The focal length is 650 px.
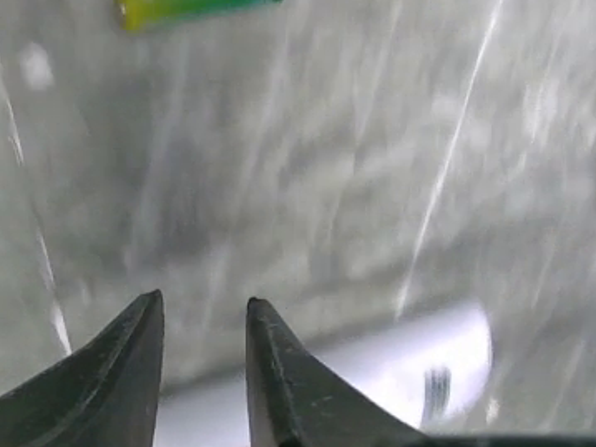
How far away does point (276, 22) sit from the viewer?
178 mm

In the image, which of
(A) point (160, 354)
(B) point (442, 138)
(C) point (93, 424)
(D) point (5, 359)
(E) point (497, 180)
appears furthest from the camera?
(E) point (497, 180)

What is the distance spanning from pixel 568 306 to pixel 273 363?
0.778 ft

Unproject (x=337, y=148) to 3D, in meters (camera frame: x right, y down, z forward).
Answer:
(0.012, -0.023, 0.204)

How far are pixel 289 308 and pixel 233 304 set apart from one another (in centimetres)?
2.2

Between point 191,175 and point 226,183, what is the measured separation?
0.46 inches

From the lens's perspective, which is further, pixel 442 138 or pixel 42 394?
pixel 442 138

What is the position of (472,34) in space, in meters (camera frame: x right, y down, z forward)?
(0.056, -0.061, 0.216)

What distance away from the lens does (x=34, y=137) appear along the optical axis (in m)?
0.153

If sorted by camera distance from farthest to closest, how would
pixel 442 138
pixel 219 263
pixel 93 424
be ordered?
pixel 442 138, pixel 219 263, pixel 93 424

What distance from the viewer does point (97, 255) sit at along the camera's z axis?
0.567 feet

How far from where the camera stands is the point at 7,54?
0.144 m

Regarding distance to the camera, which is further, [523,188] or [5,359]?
[523,188]

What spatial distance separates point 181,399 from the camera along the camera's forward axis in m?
0.204

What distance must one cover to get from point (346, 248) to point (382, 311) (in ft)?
0.113

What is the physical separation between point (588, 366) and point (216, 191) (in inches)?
9.18

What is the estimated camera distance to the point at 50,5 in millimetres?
145

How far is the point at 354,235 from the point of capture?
22.0 cm

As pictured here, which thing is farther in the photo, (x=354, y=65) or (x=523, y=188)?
(x=523, y=188)

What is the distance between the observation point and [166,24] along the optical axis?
0.162 m

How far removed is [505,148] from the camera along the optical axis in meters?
0.243

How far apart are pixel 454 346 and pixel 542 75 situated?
101mm

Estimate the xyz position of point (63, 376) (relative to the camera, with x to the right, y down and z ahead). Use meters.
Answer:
(-0.034, 0.022, 0.091)
